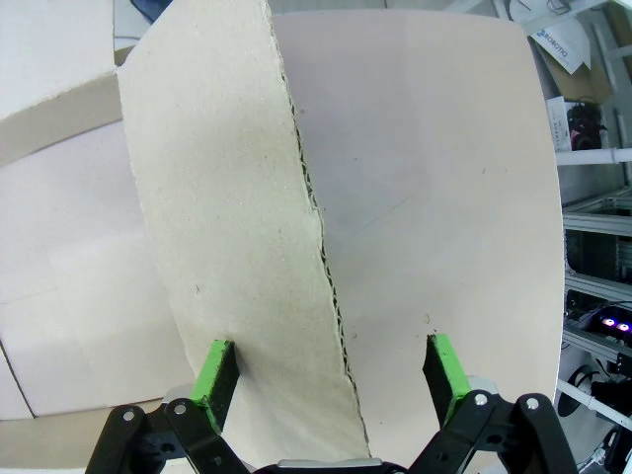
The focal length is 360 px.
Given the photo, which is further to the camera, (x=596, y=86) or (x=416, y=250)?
(x=596, y=86)

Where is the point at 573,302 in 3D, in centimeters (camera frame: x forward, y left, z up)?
(144.8, -128.5, -28.6)

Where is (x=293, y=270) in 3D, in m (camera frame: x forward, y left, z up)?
(0.100, 0.007, -0.007)

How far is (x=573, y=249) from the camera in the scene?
4.463 feet

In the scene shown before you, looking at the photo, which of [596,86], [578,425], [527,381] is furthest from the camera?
[578,425]

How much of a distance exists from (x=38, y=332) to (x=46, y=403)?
79mm

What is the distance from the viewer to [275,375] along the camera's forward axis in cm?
12.3

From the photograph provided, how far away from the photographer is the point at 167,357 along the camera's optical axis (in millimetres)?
282

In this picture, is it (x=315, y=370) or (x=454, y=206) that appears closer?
(x=315, y=370)

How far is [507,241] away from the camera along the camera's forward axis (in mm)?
350

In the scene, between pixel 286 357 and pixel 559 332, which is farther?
pixel 559 332

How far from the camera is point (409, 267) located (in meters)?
0.33

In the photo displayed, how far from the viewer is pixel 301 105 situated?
284 millimetres

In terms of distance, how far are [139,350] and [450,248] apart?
305 millimetres

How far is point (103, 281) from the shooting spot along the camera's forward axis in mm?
262

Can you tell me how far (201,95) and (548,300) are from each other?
445mm

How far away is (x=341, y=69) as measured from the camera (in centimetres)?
28.7

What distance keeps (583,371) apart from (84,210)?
2282mm

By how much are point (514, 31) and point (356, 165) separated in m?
0.28

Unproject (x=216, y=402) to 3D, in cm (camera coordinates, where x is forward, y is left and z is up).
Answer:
(10.9, 3.4, -5.3)

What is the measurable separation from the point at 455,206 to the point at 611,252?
1.69m

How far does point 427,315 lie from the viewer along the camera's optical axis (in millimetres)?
338

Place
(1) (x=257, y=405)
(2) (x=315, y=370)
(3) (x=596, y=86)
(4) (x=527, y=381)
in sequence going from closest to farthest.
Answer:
1. (2) (x=315, y=370)
2. (1) (x=257, y=405)
3. (4) (x=527, y=381)
4. (3) (x=596, y=86)
